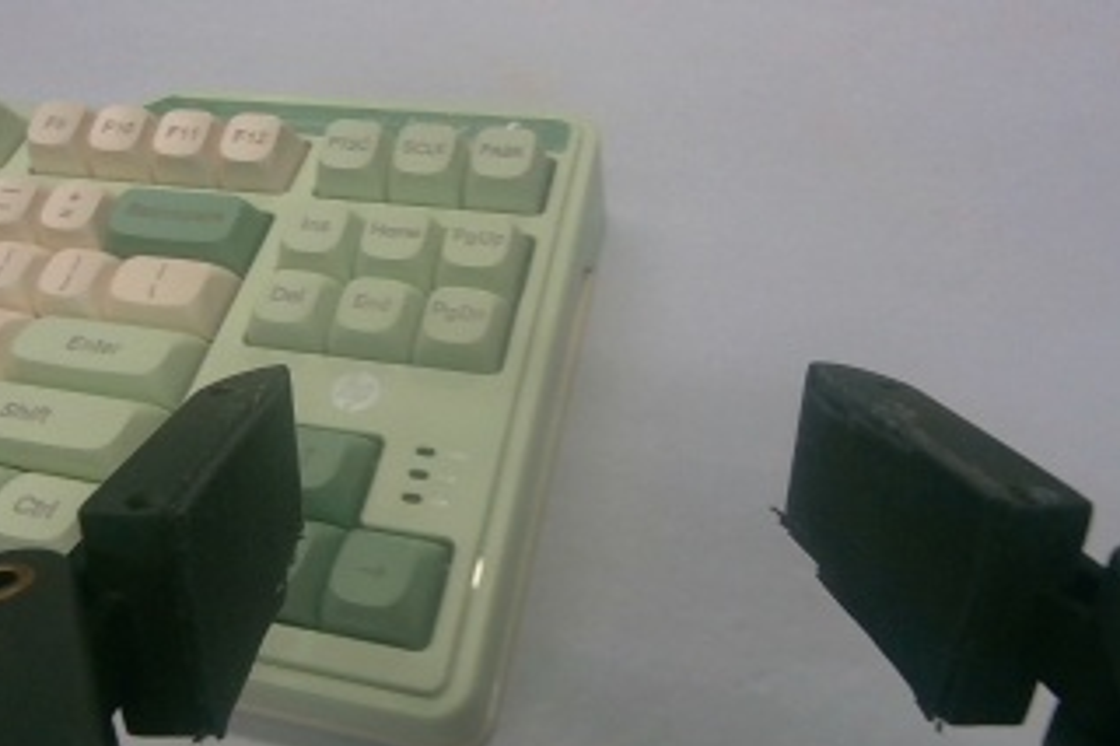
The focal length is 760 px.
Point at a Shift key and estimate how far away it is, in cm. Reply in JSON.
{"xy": [12, 425], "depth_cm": 15.1}
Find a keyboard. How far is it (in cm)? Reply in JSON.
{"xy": [57, 257], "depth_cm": 17.7}
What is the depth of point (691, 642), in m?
0.149
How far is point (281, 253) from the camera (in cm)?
17.1
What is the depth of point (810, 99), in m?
0.245
